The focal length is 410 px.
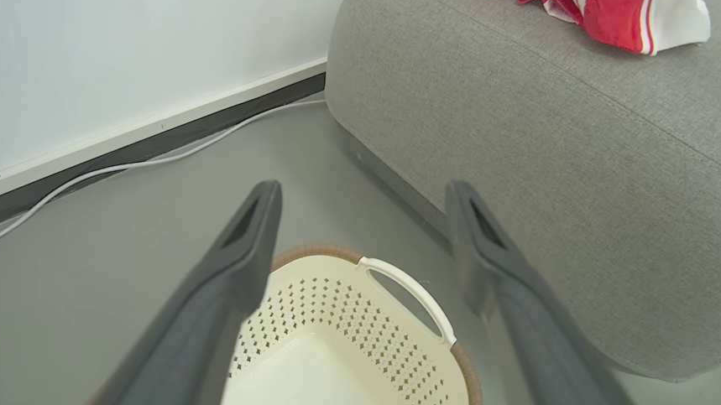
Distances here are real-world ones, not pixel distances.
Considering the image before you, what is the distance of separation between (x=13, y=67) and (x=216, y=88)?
25.0cm

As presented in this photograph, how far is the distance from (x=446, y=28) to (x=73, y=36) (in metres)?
0.390

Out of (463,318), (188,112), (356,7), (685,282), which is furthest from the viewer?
(188,112)

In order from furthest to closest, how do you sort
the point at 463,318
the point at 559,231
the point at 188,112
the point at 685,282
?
1. the point at 188,112
2. the point at 463,318
3. the point at 559,231
4. the point at 685,282

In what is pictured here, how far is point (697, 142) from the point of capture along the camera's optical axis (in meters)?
0.300

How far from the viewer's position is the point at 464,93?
0.390m

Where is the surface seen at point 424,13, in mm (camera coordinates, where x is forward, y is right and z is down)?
(400, 65, -189)

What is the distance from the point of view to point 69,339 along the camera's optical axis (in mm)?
417

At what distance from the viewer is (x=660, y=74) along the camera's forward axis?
32.5 cm

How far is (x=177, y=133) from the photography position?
581 millimetres

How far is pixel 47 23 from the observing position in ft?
1.266

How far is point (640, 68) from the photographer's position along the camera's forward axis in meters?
0.328

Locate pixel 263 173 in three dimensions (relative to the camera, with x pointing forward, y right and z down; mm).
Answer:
(600, -142, -42)

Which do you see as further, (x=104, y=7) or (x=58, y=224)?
(x=58, y=224)

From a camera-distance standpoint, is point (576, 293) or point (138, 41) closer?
point (576, 293)

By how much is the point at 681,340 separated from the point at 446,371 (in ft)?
0.639

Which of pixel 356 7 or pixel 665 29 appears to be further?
pixel 356 7

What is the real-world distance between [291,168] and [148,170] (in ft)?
0.657

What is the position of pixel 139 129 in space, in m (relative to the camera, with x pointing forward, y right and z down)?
(0.537, -0.296, -0.098)

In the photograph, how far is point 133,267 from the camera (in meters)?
0.478

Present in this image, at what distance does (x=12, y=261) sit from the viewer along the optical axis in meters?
0.452

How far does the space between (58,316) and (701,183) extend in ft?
1.966

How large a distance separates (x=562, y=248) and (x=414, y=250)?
21.3cm
